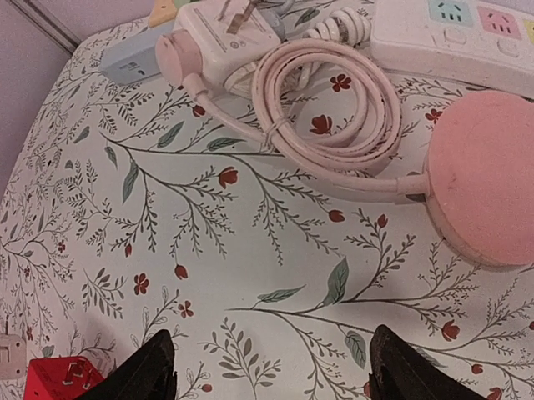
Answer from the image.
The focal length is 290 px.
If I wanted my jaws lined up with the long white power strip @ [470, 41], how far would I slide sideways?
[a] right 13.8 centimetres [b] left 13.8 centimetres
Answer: a
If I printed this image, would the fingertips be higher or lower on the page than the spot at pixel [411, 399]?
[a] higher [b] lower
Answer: a
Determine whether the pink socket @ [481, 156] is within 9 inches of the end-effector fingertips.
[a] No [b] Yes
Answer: b
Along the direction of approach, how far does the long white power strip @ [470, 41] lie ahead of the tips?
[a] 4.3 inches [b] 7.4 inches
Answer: a
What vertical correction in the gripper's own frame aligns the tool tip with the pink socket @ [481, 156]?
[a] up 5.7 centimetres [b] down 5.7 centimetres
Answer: a
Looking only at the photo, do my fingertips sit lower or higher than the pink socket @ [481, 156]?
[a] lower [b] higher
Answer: a
